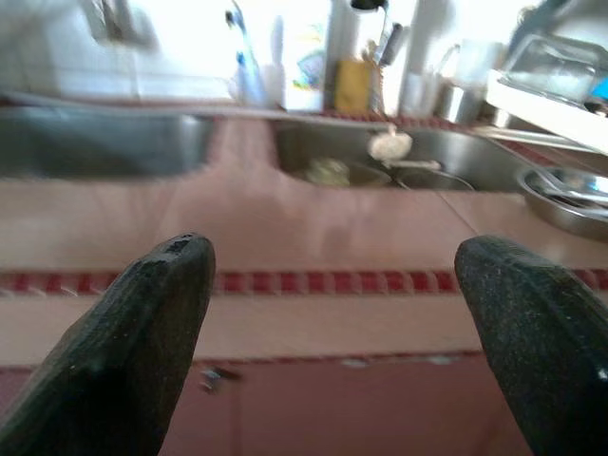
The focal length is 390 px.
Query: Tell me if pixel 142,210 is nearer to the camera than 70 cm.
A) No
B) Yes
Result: B)
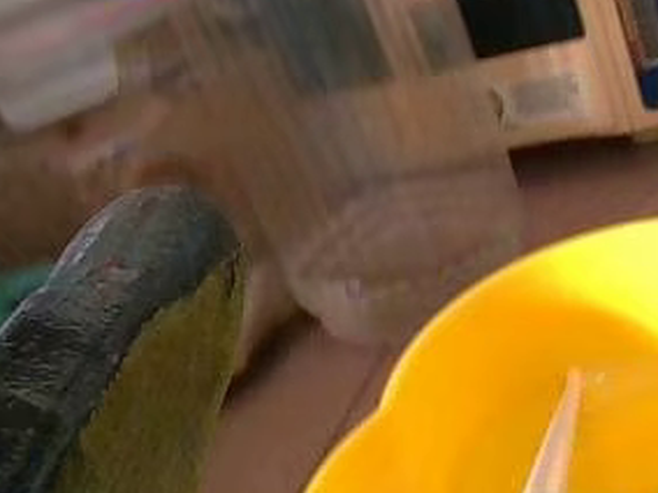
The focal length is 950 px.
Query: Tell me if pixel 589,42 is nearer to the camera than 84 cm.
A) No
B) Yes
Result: B)
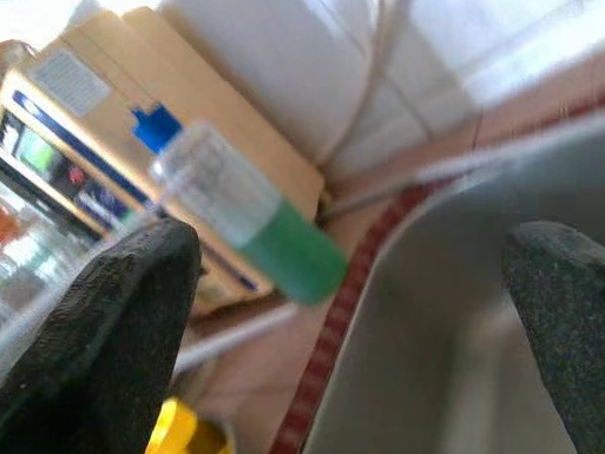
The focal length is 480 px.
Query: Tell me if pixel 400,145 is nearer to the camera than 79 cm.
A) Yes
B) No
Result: A)
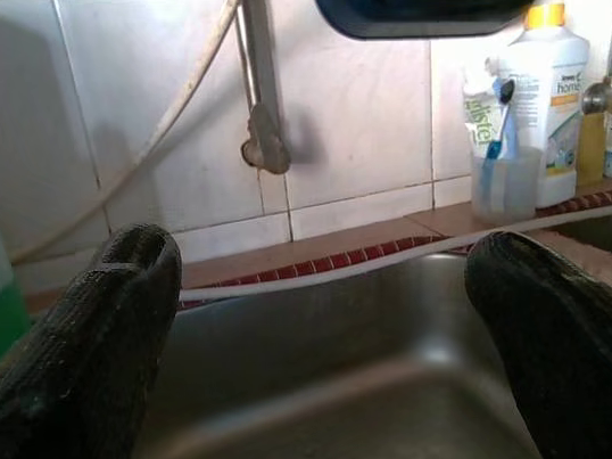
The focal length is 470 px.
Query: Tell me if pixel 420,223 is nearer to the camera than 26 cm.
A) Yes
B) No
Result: B)
